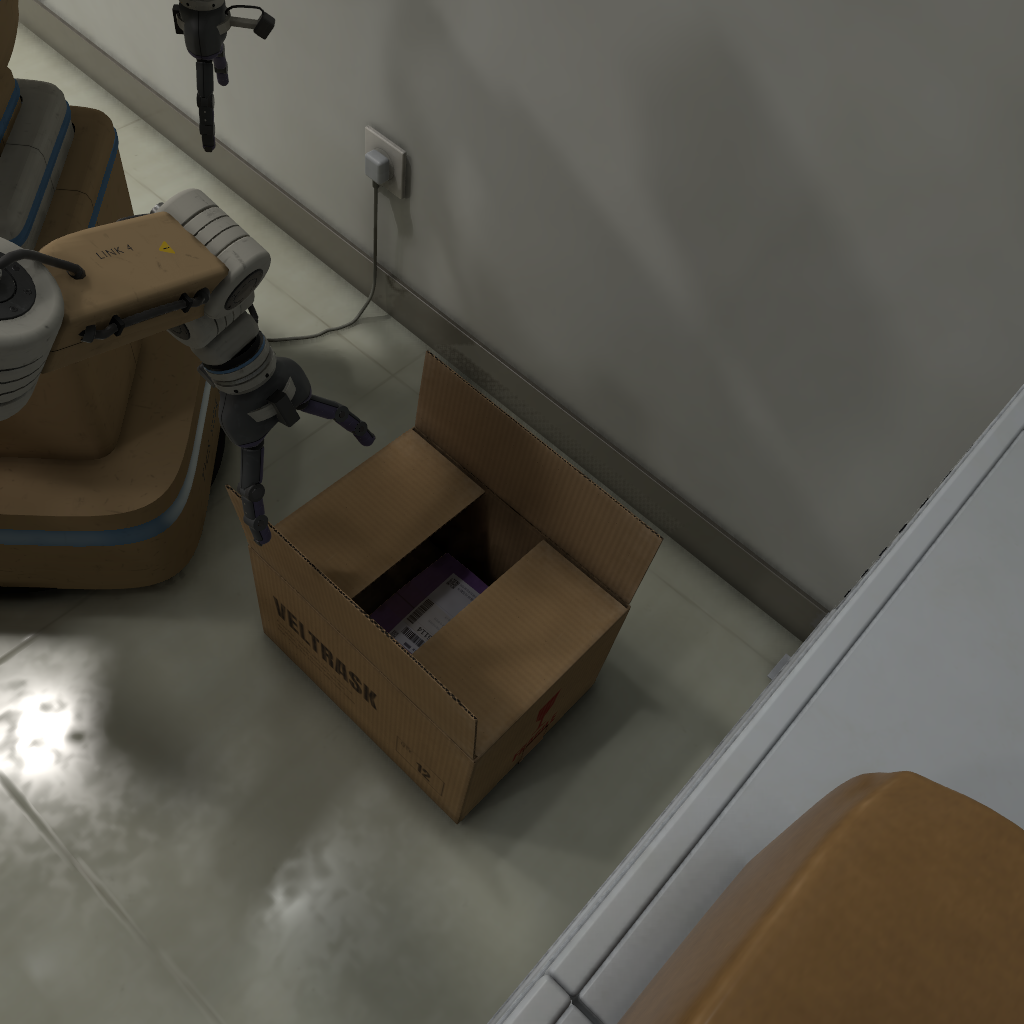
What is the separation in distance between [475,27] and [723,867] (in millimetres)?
1083

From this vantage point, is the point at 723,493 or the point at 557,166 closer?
the point at 557,166

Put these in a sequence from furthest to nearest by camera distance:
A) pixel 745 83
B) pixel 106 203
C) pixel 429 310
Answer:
pixel 429 310 > pixel 106 203 > pixel 745 83

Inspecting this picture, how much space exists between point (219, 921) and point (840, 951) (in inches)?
39.70

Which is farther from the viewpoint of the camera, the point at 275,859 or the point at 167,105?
the point at 167,105

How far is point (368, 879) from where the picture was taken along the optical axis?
1.159 metres

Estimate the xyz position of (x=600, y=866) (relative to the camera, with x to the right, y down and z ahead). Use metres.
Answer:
(0.112, 0.448, 1.204)

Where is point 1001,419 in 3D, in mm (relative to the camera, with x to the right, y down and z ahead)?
(326, -62, 635)

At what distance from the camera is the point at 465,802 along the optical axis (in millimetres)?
1142

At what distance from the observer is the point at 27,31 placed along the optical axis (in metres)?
2.031

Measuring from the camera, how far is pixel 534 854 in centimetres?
120.2

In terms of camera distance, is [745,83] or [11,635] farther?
[11,635]

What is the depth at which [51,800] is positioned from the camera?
3.814 ft

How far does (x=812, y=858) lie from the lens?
0.291 metres

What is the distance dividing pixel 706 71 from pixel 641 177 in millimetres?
161

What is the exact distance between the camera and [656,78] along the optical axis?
41.46 inches

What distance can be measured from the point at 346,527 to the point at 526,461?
0.236 metres

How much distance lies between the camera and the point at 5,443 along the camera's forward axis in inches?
46.24

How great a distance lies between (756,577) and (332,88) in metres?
0.980

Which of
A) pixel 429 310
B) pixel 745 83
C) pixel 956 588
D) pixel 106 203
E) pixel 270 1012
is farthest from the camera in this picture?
pixel 429 310

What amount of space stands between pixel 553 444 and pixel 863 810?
129.5cm

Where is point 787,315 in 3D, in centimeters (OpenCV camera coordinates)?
(32.2, -23.0, 111.5)

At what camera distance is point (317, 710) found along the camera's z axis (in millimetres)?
1270
